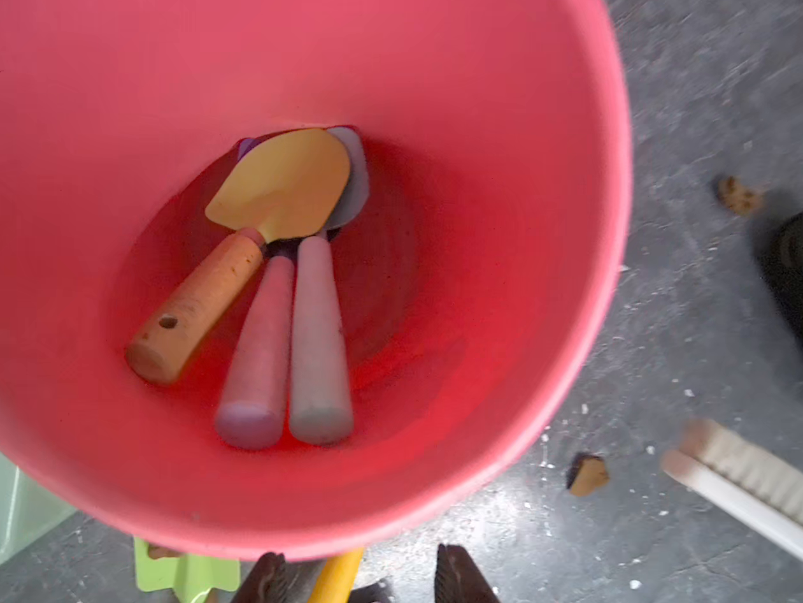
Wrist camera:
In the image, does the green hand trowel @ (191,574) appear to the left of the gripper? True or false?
true
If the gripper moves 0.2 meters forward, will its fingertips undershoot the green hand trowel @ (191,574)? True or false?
false
